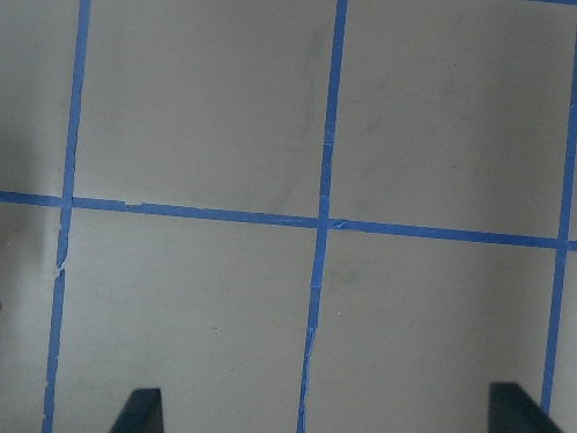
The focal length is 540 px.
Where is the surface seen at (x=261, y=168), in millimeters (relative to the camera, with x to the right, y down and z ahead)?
(-25, -46, 513)

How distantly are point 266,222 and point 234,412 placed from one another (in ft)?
0.61

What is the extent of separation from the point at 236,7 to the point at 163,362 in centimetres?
34.6

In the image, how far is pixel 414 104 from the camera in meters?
0.52

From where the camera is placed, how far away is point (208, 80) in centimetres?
50.6

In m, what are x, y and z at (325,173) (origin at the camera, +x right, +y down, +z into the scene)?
(0.035, -0.042, 0.516)

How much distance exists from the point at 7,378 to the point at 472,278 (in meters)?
0.46

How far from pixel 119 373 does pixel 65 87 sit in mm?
276

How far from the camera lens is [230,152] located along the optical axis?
51.0 cm

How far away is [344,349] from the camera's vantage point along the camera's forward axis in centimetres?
52.4

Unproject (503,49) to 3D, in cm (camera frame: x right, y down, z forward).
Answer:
(20.8, -16.2, 51.8)

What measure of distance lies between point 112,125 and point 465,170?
0.34m

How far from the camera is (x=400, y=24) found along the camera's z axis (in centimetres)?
51.2

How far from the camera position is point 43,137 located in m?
0.50

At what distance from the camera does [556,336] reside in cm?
53.3

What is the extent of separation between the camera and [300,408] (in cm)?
52.5

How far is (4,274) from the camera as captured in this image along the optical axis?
19.90 inches

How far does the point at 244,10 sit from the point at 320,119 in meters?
0.13
